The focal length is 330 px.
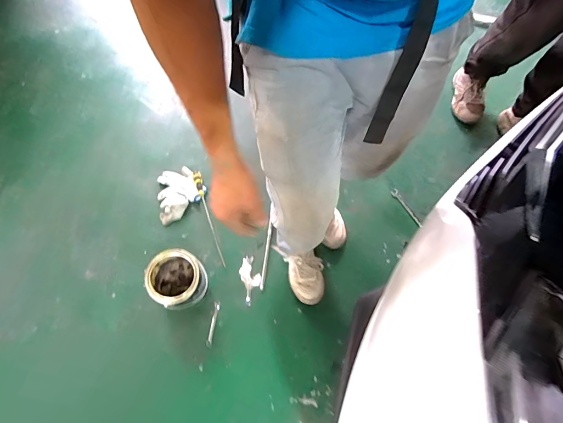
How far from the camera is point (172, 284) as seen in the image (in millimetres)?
1091

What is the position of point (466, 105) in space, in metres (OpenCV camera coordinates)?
(0.692, -0.395, 1.312)

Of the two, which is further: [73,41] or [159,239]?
[73,41]

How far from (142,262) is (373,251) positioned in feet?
2.634

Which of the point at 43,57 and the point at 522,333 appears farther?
the point at 43,57

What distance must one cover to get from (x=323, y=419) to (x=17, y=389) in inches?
36.12

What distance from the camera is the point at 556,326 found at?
347 mm

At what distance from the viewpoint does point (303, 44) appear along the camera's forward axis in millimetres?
429

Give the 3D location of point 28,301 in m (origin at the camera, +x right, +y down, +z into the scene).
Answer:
(-0.853, 0.305, 1.077)

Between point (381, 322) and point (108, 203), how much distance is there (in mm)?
1053

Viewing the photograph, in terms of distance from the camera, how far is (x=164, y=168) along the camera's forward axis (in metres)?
1.286

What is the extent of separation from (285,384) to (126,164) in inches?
38.46

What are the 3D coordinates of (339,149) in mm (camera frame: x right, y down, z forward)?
(98, -104, 581)

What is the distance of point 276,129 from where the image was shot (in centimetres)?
50.2

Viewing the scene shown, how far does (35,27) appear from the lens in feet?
5.207

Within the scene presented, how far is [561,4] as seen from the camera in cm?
85.7

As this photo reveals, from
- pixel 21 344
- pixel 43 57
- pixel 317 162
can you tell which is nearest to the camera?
pixel 317 162

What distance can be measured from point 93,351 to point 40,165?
766mm

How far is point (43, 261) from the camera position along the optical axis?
118.2cm

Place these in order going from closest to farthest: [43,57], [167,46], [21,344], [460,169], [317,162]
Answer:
[167,46] → [317,162] → [21,344] → [460,169] → [43,57]

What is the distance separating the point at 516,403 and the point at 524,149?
0.366 meters

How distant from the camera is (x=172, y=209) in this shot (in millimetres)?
1187

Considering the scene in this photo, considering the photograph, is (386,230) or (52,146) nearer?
(386,230)
